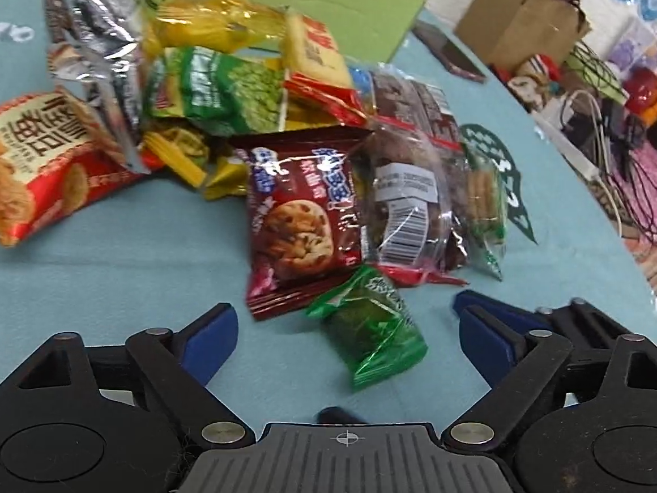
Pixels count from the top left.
If you had to point to where the silver foil bag near column 89, row 20 is, would you point right or left of centre?

Left

If you stood beside the camera facing the same way as the lens, which side is the silver foil bag near column 89, row 20 on, left or right?

Left

Suppose the red-and-white bag near column 21, row 156 gets nudged to the left in the picture; would it end up more centred?

No

